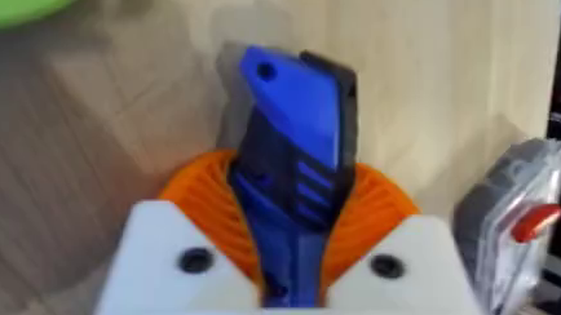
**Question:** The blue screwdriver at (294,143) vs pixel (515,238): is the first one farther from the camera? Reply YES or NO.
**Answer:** NO

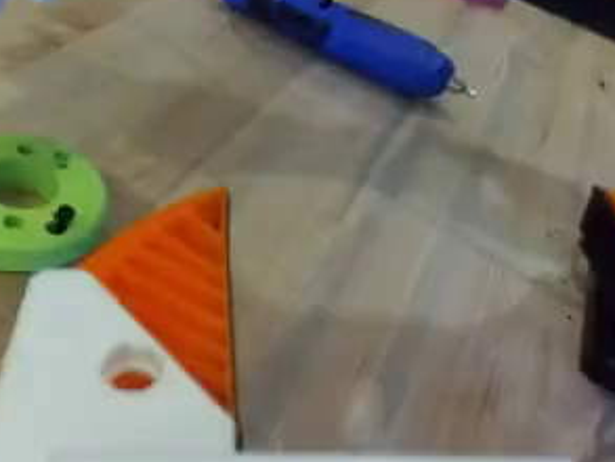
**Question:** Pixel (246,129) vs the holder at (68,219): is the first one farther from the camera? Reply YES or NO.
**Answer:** YES

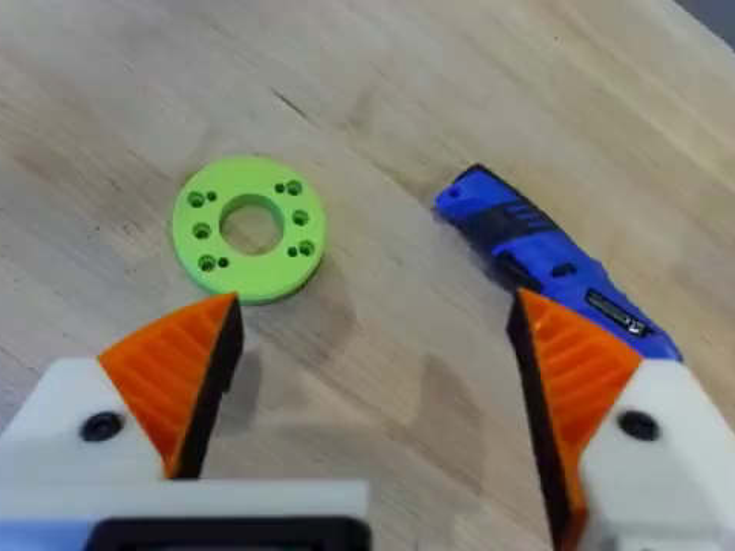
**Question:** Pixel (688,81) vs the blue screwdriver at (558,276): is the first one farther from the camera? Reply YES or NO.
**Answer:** YES

